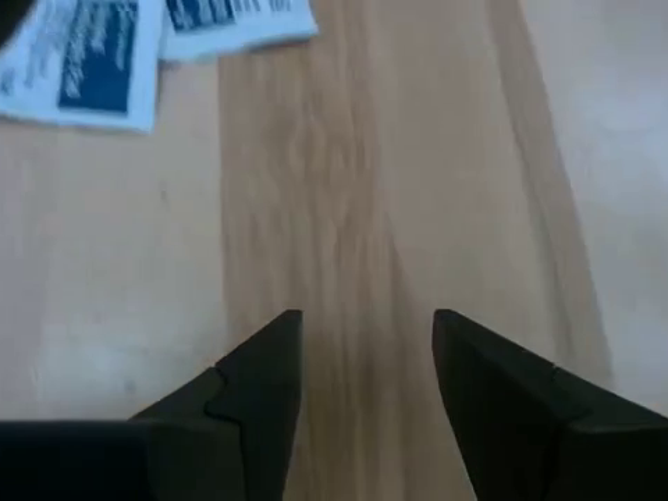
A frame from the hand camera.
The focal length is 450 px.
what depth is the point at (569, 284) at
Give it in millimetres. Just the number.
132
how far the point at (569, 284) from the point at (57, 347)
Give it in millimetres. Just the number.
139
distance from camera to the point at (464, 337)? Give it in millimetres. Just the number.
88
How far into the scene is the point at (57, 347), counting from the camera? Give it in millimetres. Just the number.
108
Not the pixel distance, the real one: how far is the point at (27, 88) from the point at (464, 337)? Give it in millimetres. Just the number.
130
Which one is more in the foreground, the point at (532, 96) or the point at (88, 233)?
point at (88, 233)
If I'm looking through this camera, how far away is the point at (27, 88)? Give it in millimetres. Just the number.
122
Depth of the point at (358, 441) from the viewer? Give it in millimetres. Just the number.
112
